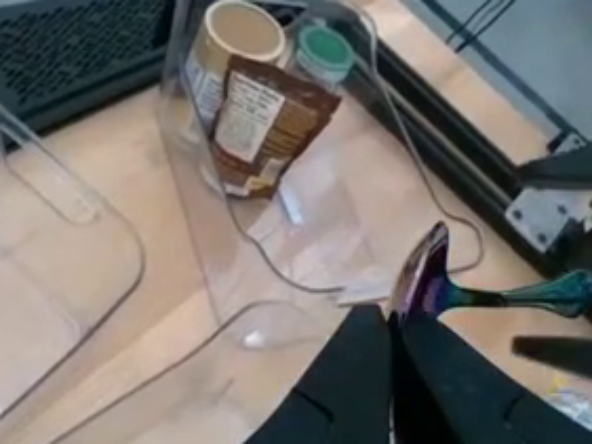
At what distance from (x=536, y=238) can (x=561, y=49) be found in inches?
87.47

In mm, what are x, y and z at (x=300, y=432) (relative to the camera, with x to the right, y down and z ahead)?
(0, 20, 66)

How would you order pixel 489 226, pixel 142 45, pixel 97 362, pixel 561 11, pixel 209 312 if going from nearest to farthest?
pixel 97 362 → pixel 209 312 → pixel 489 226 → pixel 142 45 → pixel 561 11

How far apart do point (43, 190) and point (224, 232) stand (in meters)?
0.130

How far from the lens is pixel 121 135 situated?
1.712ft

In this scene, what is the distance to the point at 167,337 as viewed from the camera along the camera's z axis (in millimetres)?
449

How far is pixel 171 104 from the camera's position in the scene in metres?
0.522

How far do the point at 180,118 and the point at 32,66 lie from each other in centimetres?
44.3

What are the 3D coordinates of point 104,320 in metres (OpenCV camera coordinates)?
(-0.121, 0.062, 0.435)

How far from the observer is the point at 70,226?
464 mm

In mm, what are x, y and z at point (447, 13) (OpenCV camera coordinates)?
(540, -743, 2399)

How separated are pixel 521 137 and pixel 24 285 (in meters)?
0.518

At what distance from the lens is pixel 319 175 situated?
1.900 ft

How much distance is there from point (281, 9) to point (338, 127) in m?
0.136

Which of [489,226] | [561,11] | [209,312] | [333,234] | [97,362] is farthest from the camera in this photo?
[561,11]

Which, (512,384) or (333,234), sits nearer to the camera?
(512,384)

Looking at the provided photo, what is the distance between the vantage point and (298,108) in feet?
1.527

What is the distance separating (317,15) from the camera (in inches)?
21.09

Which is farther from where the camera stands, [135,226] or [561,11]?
[561,11]

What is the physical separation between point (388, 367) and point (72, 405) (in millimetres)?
360

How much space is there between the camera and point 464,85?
728 mm

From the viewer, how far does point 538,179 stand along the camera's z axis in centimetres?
14.9

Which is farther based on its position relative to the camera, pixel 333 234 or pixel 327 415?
pixel 333 234
